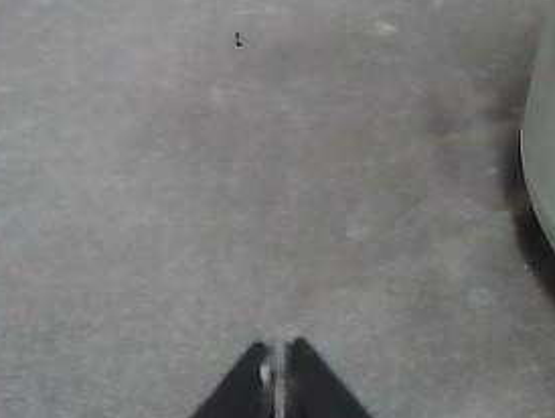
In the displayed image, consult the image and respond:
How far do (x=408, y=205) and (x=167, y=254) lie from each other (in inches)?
3.73

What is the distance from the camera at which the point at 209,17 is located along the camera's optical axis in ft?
1.635

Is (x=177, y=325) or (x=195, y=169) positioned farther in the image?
(x=195, y=169)

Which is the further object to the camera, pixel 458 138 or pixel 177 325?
pixel 458 138

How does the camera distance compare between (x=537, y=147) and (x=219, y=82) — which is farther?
(x=219, y=82)

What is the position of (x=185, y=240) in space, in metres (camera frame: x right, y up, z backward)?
(-0.034, -0.011, -0.341)

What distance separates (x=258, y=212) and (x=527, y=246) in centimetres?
10.1

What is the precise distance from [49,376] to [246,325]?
0.207 feet

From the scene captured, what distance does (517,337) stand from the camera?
11.73 inches

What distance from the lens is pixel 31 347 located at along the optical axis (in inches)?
11.73

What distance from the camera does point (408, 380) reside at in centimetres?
28.4

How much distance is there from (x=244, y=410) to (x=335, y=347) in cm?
19.2

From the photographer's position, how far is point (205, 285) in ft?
1.053

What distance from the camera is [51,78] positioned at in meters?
0.441

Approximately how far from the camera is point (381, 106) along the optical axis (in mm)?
417

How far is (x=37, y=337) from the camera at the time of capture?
0.301 m

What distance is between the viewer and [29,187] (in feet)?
1.211

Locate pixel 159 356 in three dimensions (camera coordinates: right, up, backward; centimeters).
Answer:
(-3.7, -4.6, -29.4)

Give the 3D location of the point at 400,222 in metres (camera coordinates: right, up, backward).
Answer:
(0.046, -0.005, -0.348)

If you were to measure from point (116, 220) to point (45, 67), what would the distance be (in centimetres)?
13.3

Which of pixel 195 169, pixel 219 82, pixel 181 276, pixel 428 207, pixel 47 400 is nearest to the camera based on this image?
pixel 47 400

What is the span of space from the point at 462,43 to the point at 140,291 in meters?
0.237

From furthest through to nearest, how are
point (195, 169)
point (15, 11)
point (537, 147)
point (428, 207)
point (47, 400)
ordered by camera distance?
point (15, 11) → point (195, 169) → point (428, 207) → point (537, 147) → point (47, 400)
